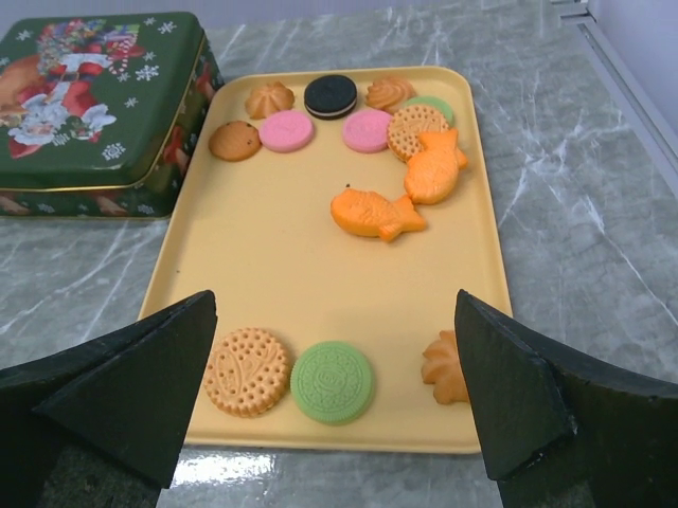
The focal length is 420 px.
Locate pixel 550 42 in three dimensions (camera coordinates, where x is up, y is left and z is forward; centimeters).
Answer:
(19.8, -19.2, 38.9)

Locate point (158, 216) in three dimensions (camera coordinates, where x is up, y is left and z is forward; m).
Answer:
(0.027, 0.140, 0.308)

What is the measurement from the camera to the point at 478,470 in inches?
8.06

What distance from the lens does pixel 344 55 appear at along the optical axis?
40.6 cm

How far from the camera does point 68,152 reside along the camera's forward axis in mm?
272

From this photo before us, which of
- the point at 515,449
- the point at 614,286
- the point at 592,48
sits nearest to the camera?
the point at 515,449

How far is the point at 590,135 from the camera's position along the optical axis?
32.0 cm

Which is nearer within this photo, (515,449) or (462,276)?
(515,449)

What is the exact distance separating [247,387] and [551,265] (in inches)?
7.79

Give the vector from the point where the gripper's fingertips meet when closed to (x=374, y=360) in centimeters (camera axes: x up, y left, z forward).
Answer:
(-4.3, -2.1, 8.7)

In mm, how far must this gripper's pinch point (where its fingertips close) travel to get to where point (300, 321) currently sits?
109

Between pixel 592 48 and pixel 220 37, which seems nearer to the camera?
pixel 592 48

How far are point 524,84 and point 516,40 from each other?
6.7 centimetres

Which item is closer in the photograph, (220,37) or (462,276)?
(462,276)

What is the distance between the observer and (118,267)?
29.1cm

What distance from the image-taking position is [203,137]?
0.337 m

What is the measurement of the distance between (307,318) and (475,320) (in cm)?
14.5

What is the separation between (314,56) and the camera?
40.9cm

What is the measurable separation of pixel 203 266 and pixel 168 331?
0.175 meters

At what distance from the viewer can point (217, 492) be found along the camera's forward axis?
209mm

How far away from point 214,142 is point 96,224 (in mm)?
110

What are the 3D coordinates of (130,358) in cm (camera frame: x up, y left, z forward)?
(-2.4, 4.9, 9.4)

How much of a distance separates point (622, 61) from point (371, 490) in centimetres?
42.4

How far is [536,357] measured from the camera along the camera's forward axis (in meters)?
0.087

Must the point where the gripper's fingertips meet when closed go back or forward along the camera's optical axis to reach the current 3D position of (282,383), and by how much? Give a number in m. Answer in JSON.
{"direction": "forward", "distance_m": 0.076}

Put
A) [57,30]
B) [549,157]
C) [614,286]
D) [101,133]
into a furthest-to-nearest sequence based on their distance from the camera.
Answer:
[57,30]
[549,157]
[101,133]
[614,286]

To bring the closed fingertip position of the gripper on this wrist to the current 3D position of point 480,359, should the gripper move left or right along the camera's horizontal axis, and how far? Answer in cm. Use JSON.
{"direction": "right", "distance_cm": 4.4}
